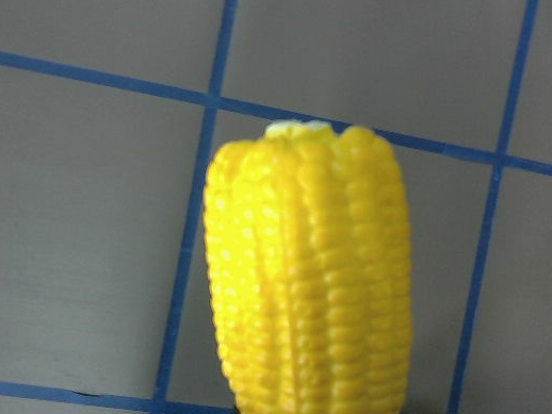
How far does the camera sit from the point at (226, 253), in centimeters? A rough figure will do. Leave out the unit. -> 11
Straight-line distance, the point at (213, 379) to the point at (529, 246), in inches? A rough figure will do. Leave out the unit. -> 11
